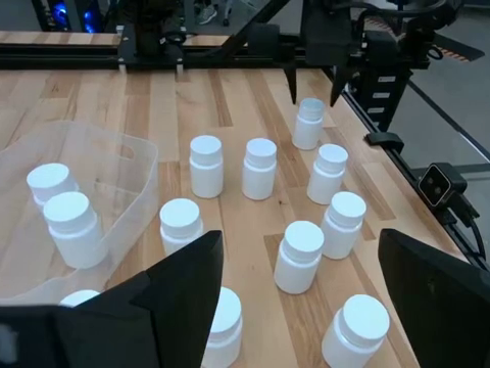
- Does reaching the bottle at pixel (357, 330) mean moving the hand left or right?
- Right.
- In the wrist camera, up or down from the end effector centerline, how far is the bottle at pixel (357, 330)?
- Down by 12.4 cm.
- How far is the bottle at pixel (357, 330) in front of your fingers, counting only the gripper's forward direction?
- ~9.3 cm.
